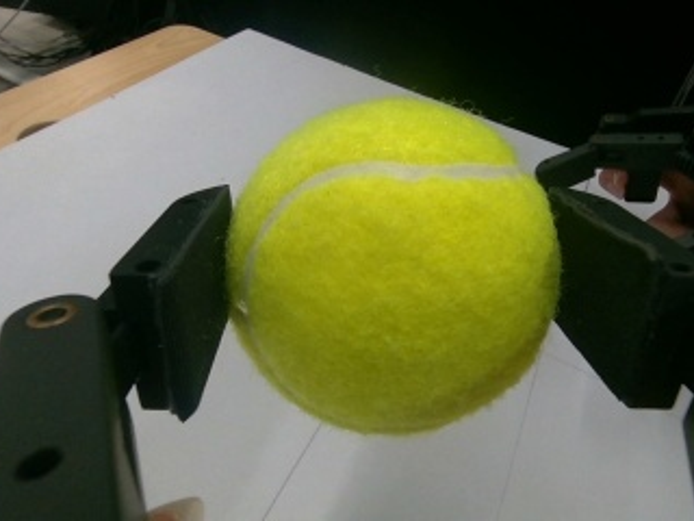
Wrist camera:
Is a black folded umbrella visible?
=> No.
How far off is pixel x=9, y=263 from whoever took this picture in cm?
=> ~27.4 centimetres.
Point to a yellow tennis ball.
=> x=395, y=263
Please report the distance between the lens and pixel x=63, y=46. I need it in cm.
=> ~181.7 centimetres.
